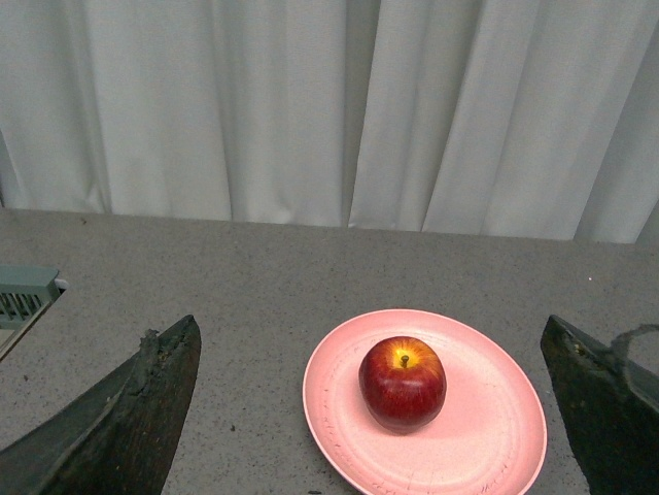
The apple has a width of 2.9 inches.
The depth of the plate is 14.7 inches.
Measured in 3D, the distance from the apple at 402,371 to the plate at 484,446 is 4.4 inches.
